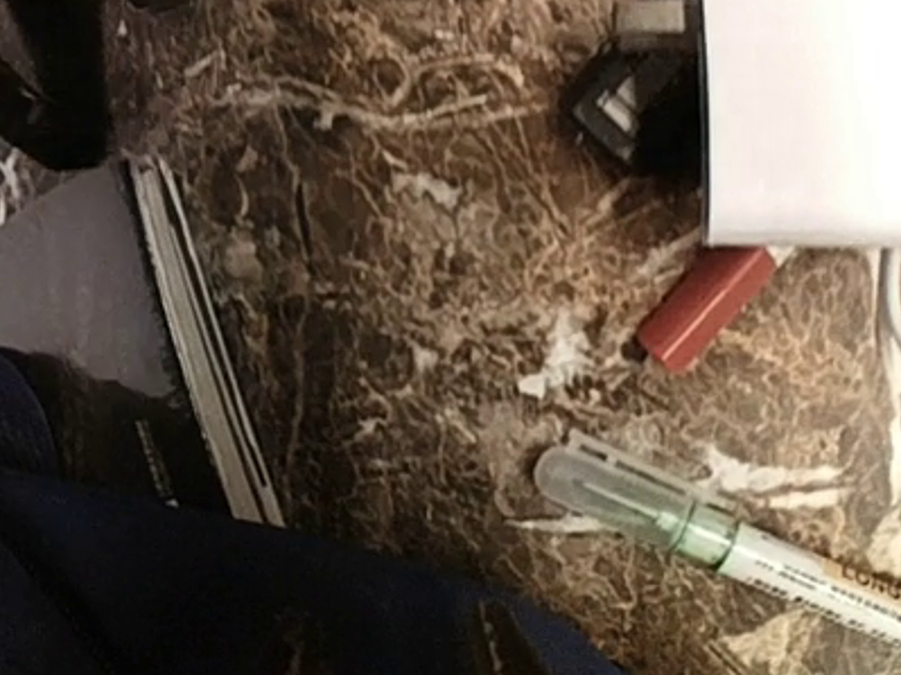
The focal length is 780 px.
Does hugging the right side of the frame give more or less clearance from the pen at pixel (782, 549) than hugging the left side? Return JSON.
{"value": "less"}
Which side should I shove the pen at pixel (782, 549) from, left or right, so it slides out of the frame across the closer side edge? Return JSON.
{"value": "left"}
